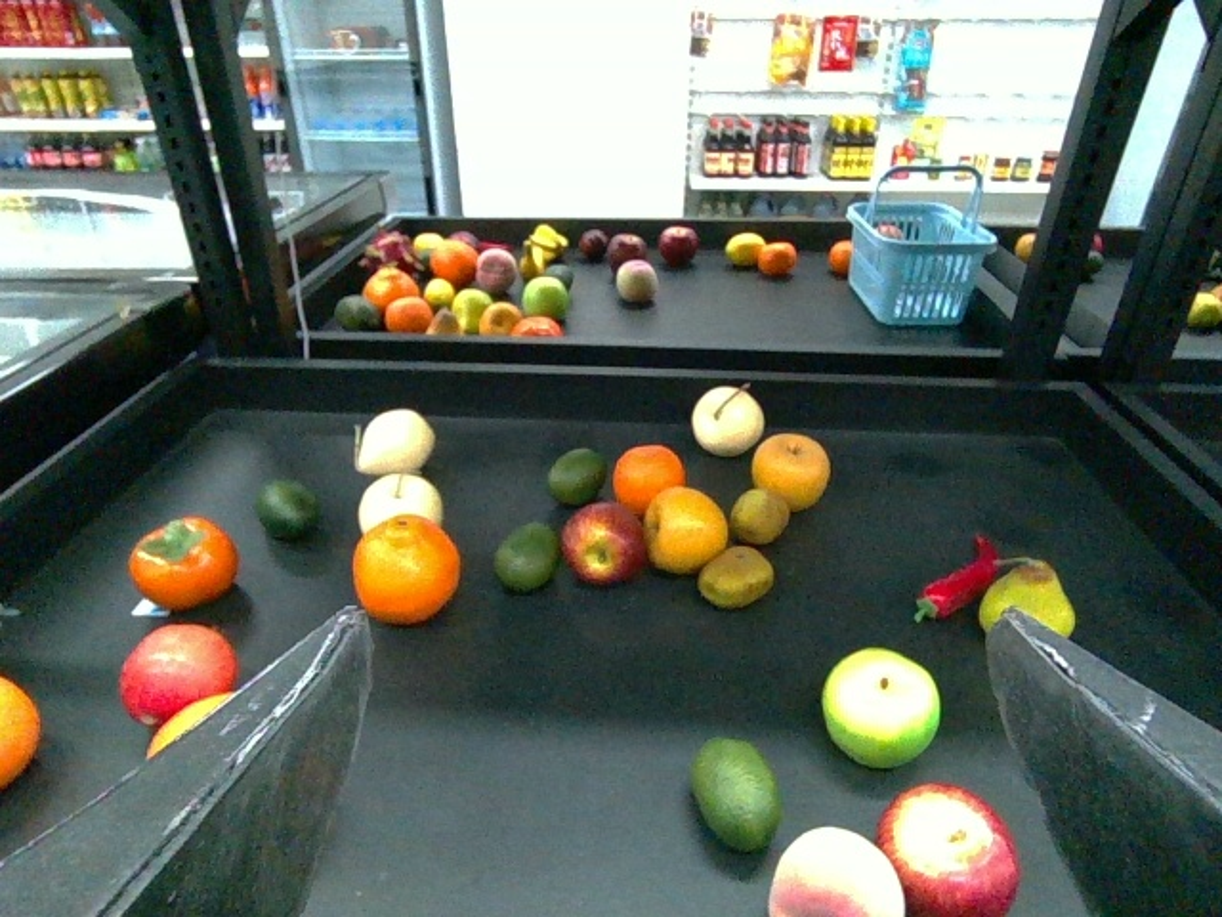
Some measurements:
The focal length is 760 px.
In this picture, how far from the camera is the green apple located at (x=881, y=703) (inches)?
roughly 21.2 inches
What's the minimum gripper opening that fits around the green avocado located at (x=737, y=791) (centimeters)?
roughly 5.2 centimeters
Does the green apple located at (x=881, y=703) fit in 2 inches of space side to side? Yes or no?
no
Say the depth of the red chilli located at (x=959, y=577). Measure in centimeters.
roughly 70.7 centimeters
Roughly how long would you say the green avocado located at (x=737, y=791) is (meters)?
roughly 0.074 meters
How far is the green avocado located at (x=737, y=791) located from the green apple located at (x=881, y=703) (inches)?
roughly 4.9 inches
